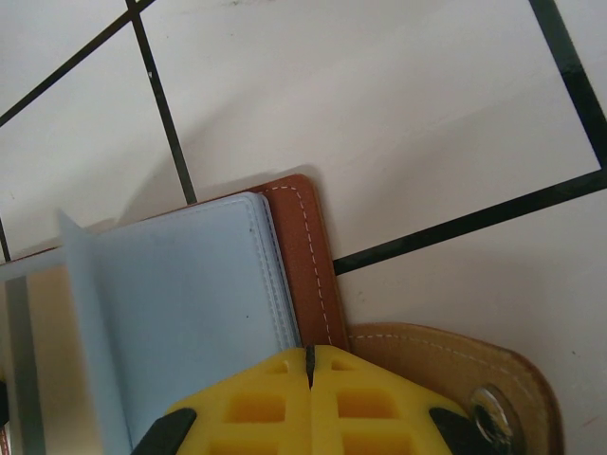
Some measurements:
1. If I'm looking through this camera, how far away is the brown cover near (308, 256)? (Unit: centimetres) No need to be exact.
10 cm
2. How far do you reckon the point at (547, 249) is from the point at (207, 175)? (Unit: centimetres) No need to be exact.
9 cm
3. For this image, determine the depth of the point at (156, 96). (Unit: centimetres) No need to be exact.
12 cm
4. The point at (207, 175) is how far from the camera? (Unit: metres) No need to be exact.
0.11 m
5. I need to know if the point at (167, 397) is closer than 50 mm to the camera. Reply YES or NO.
NO
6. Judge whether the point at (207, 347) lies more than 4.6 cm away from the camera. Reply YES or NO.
YES
